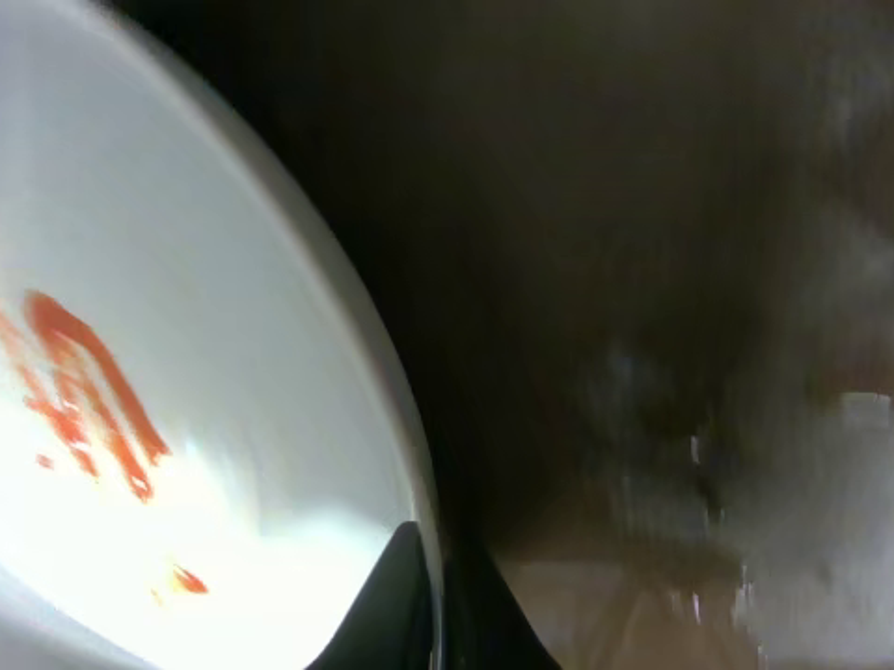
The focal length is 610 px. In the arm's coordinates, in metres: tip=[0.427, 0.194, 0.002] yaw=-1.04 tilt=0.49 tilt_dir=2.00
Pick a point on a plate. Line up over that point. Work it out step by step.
Plate: pixel (125, 280)
Going straight down, the gripper lands at: (455, 527)
Offset right in the image ≈ -0.066 m
Offset up in the image ≈ 0.035 m
Image right, in the arm's axes = (cos(yaw), sin(yaw)) = (cos(-1.04), sin(-1.04)) = (0.506, -0.862)
Image up, in the arm's axes = (-sin(yaw), cos(yaw)) = (0.862, 0.506)
Move = offset right * image right + offset up * image up = -0.066 * (0.506, -0.862) + 0.035 * (0.862, 0.506) = (-0.003, 0.075) m
New position = tip + move = (0.427, 0.194) + (-0.003, 0.075) = (0.424, 0.269) m
Length of the move = sqrt((-0.003)^2 + 0.075^2) = 0.075 m
Lined up already (within 0.02 m)? 0.075 >= 0.02, so no
